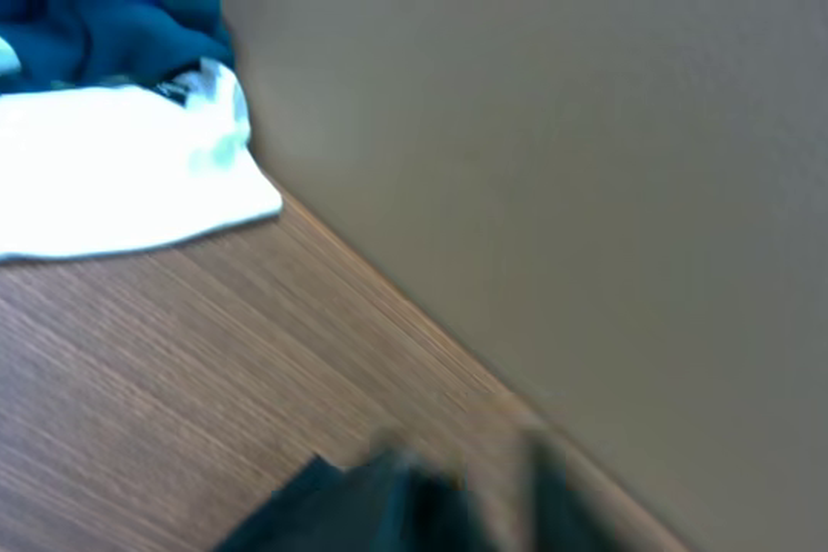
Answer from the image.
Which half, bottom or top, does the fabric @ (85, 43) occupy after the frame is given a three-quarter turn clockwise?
bottom
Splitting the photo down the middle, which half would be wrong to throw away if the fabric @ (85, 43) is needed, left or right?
left
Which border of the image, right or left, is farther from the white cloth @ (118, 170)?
right
